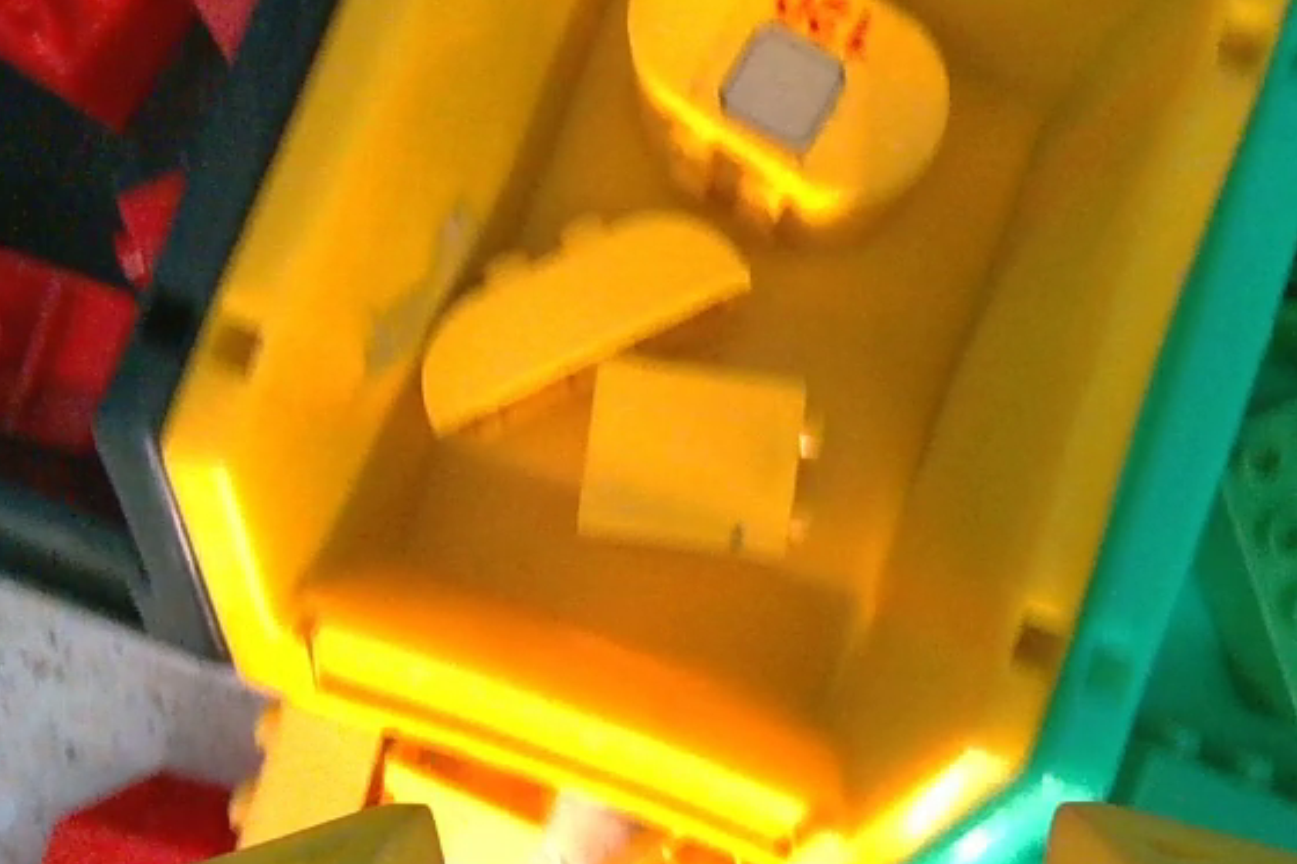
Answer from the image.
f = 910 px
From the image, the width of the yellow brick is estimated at 3.9 cm.
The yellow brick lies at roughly 16.4 cm from the camera.
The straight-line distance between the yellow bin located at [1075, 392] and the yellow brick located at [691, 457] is 6.7 cm.
